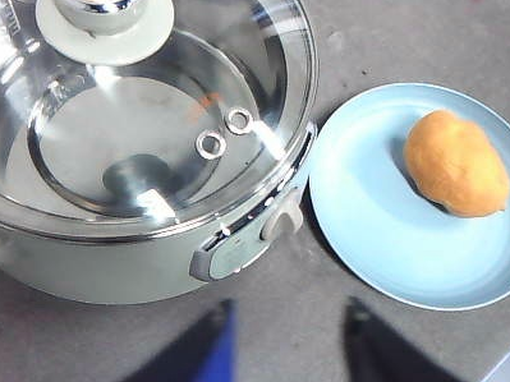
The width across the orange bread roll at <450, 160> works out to 0.065m.
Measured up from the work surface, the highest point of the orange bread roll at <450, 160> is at 0.061m.
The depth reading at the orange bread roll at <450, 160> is 0.440m.
